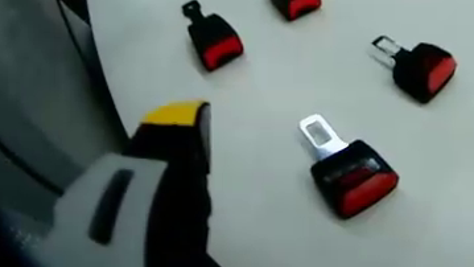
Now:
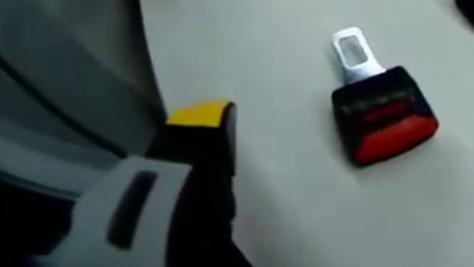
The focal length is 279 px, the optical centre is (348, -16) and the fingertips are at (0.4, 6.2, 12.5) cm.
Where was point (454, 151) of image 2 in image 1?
[412, 198]
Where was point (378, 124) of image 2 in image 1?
[352, 185]
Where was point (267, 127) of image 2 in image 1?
[262, 202]
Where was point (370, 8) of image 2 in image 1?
[324, 95]
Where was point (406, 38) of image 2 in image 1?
[357, 117]
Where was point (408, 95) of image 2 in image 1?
[371, 160]
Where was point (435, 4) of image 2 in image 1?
[377, 84]
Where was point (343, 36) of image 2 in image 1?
[309, 123]
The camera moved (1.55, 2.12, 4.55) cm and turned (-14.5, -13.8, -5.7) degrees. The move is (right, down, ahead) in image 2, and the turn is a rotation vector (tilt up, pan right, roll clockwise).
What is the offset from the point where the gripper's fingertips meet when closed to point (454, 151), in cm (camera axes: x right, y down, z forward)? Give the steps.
Same point in image 1: (412, 198)
Lens distortion: too large to triangulate
Depth by eye ≈ 13.1 cm
Right of the camera ≈ 6.1 cm
Down from the camera ≈ 9.6 cm
From the fingertips = (right, down, depth) - fingertips = (6.1, 9.6, 13.1) - (0.4, 6.2, 12.5) = (5.7, 3.4, 0.6) cm
Would the fingertips close on that exact spot? no
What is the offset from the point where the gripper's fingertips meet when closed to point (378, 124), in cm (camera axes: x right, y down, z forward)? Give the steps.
Same point in image 1: (352, 185)
Lens distortion: too large to triangulate
Depth by eye ≈ 12.5 cm
Right of the camera ≈ 1.5 cm
Down from the camera ≈ 6.9 cm
From the fingertips = (right, down, depth) - fingertips = (1.5, 6.9, 12.5) - (0.4, 6.2, 12.5) = (1.1, 0.7, 0.0) cm
Would the fingertips close on that exact spot? yes
